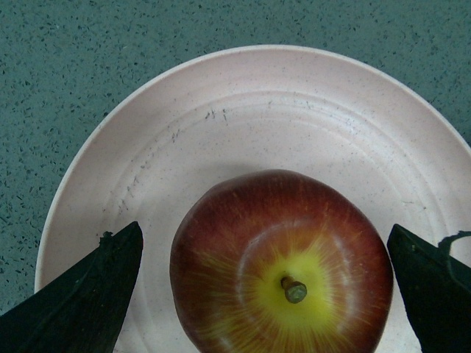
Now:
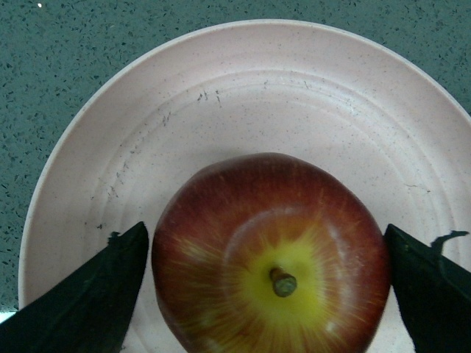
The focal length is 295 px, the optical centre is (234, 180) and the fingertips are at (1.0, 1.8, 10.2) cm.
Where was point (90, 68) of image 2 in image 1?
[103, 86]
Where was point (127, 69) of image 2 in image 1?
[140, 90]
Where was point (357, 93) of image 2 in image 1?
[356, 114]
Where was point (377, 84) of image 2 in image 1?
[376, 106]
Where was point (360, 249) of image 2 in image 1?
[364, 257]
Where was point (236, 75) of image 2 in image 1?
[242, 95]
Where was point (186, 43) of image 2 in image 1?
[196, 66]
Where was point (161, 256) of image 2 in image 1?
[181, 268]
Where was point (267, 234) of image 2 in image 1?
[278, 245]
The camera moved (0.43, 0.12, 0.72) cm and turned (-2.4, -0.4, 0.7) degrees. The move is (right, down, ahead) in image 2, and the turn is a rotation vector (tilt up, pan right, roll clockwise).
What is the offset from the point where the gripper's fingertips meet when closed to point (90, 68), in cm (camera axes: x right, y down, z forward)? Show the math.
Same point in image 1: (103, 86)
Lens distortion: small, but the point shifts too little to triangulate reliably
Estimated depth ≈ 16.7 cm
Right of the camera ≈ -8.3 cm
Down from the camera ≈ -6.5 cm
From the fingertips = (right, down, depth) − fingertips = (-8.3, -6.5, 16.7) − (1.0, 1.8, 10.2) = (-9.3, -8.3, 6.5) cm
Would the fingertips close on that exact spot? no
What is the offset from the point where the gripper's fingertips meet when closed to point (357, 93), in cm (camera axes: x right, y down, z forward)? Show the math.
Same point in image 1: (356, 114)
Lens distortion: small
Corrected for the turn = (356, 114) rotated by (2.4, 0.4, -0.7) degrees = (359, 99)
Shift in y = 99 − 93 = 6 px, too small to triangulate
Estimated depth ≈ 16.2 cm
Right of the camera = (x − centre x) × depth / focal length = (357 − 234) × 16.2 / 295 = 6.8 cm
Down from the camera = (y − centre y) × depth / focal length = (93 − 180) × 16.2 / 295 = -4.8 cm
From the fingertips = (right, down, depth) − fingertips = (6.8, -4.8, 16.2) − (1.0, 1.8, 10.2) = (5.8, -6.6, 6.0) cm
Would the fingertips close on that exact spot? no
